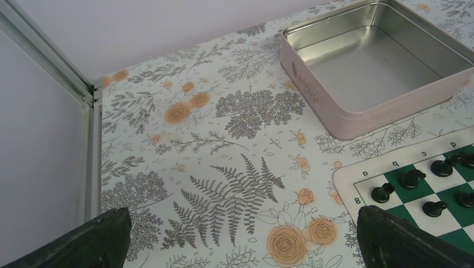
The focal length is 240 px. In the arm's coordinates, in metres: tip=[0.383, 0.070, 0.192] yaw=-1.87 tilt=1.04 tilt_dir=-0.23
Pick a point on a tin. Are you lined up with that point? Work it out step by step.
Tin: pixel (335, 111)
Going straight down, the gripper lands at: (266, 267)
Gap right in the image ≈ 0.093 m
Gap up in the image ≈ 0.154 m
Image right, in the arm's axes = (cos(yaw), sin(yaw)) = (cos(-1.87), sin(-1.87)) = (-0.295, -0.956)
Image up, in the arm's axes = (-sin(yaw), cos(yaw)) = (0.956, -0.295)
Move = gap right · image right + gap up · image up = 0.093 · (-0.295, -0.956) + 0.154 · (0.956, -0.295) = (0.120, -0.134) m
Goal = tip + move = (0.383, 0.070) + (0.120, -0.134) = (0.503, -0.064) m
Distance to move = √(0.120² + (-0.134)²) = 0.180 m
Lined up (within 0.02 m)? 0.180 ≥ 0.02, so no
